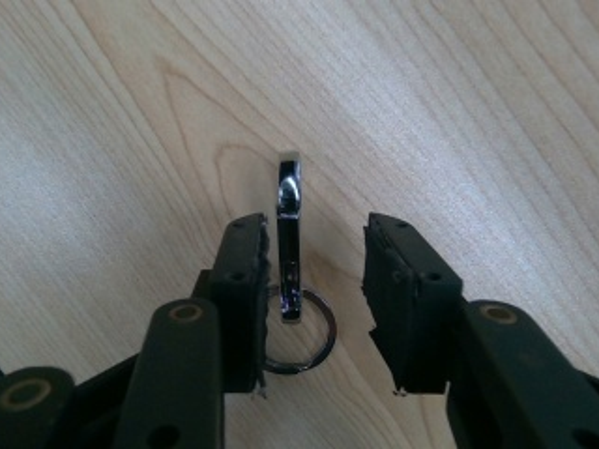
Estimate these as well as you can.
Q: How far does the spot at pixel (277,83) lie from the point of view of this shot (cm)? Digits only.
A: 12.2
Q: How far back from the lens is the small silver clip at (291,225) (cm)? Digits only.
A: 9.1
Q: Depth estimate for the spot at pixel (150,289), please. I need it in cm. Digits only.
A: 12.5
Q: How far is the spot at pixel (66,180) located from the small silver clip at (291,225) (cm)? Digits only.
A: 7.7
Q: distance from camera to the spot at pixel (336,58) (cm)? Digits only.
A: 12.2
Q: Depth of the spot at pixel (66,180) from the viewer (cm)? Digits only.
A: 12.1
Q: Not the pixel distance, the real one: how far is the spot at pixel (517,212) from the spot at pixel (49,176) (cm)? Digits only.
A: 14.4
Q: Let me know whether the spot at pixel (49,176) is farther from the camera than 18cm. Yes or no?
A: No
